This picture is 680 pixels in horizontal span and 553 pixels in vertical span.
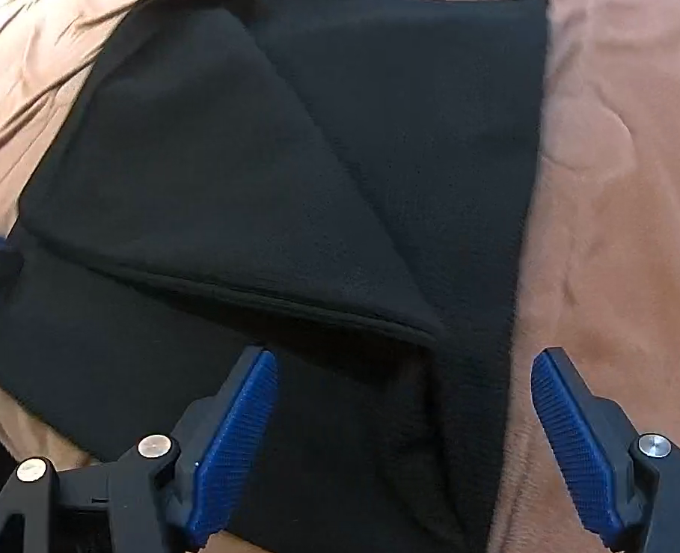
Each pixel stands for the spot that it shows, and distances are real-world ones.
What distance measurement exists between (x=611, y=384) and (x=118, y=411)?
0.745 ft

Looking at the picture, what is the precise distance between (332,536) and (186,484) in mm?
126

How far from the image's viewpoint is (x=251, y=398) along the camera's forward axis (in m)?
0.102

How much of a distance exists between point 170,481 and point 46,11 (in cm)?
89.7

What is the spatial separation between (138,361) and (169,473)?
15.4 cm

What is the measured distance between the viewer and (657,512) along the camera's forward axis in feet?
0.186

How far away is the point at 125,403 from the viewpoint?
7.99 inches

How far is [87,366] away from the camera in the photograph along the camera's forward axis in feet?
0.713

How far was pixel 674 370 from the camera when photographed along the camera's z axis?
7.29 inches

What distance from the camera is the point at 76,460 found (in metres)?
0.205

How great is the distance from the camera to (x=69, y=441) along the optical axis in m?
0.207

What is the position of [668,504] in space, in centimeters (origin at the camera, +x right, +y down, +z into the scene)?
(5.0, 3.8, 5.7)

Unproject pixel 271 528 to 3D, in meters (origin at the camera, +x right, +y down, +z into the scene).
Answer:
(-0.032, 0.106, 0.182)

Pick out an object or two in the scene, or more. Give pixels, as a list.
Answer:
- garment (335, 209)

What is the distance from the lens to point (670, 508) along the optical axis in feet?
0.186
